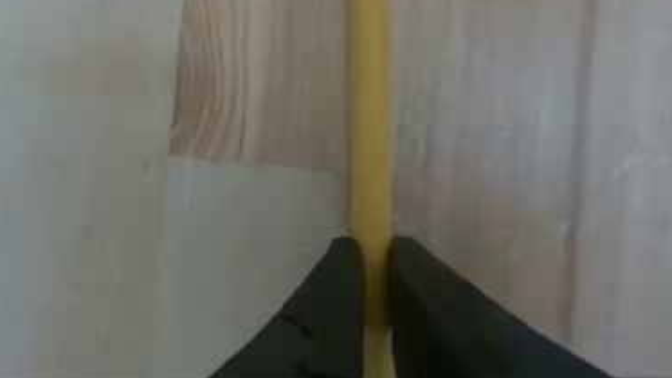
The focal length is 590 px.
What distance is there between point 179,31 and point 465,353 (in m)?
0.067

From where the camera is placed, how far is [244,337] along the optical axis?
0.100 metres

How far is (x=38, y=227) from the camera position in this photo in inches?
3.88

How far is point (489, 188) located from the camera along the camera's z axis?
3.83 inches

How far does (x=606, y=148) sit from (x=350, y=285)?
48mm

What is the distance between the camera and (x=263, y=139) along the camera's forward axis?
0.096 meters

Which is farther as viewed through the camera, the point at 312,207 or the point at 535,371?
the point at 312,207

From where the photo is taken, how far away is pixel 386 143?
0.097m

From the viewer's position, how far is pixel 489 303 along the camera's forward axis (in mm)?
80

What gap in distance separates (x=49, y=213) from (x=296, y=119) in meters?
0.045

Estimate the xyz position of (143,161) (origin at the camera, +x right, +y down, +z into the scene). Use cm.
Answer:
(-3.3, -0.5, 9.7)

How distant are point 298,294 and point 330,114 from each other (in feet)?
0.100

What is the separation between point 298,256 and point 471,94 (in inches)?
1.54

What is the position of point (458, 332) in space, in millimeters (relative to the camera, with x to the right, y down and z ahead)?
(15, 17, 71)

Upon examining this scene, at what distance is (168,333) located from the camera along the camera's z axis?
0.100 metres

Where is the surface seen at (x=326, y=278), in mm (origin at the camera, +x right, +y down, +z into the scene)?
(-1, 13, 88)

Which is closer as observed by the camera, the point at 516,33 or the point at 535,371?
the point at 535,371

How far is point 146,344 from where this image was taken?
0.100 metres

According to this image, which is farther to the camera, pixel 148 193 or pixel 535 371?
pixel 148 193

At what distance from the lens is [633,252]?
98 millimetres
